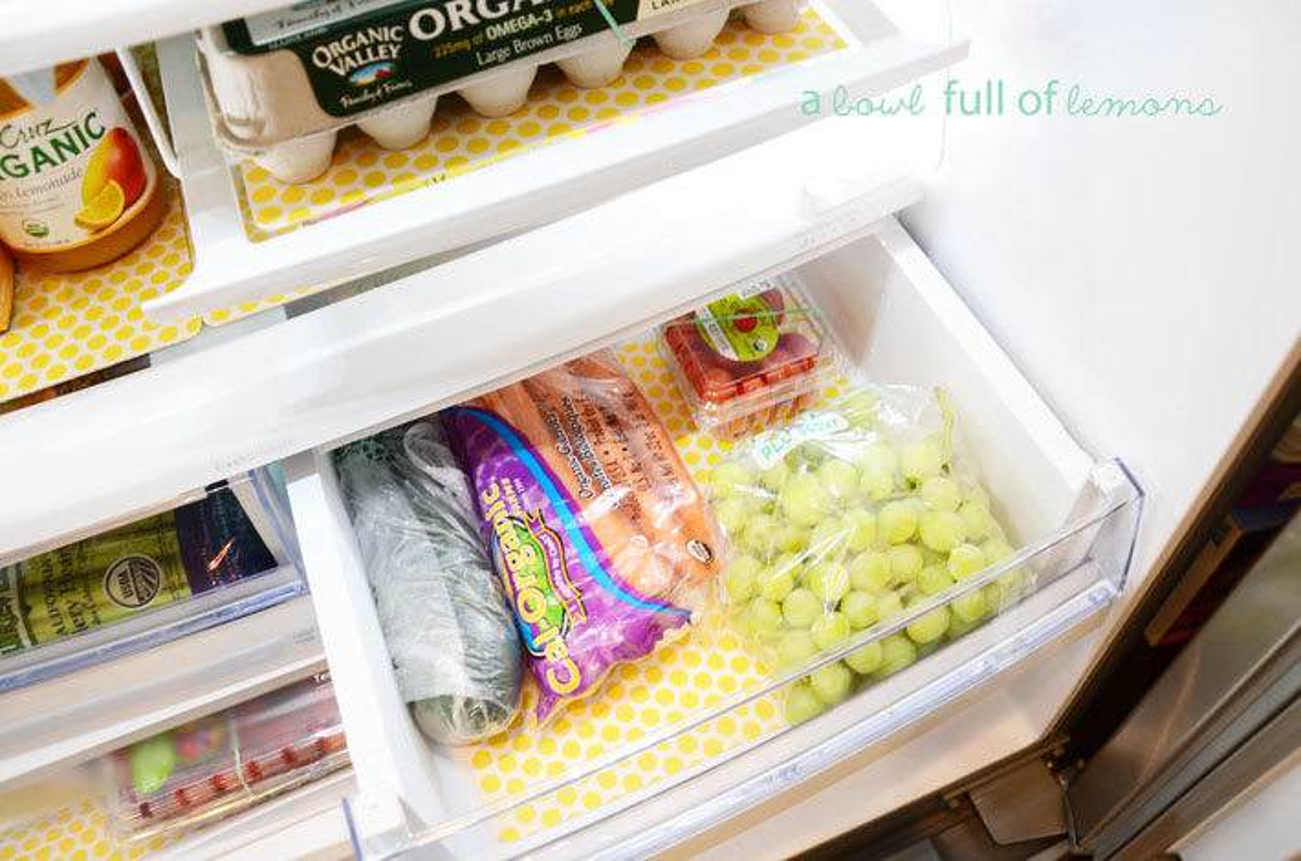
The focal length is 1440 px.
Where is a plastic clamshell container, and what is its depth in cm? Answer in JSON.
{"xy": [226, 761], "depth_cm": 88.3}
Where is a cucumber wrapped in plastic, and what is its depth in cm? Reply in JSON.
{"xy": [431, 581], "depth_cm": 79.2}
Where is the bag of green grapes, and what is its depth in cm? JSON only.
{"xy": [852, 537], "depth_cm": 77.0}
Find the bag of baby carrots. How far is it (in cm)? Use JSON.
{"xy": [583, 519], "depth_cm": 81.8}
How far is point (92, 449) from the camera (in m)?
0.70
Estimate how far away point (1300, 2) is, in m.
0.56
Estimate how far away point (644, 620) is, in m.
0.80
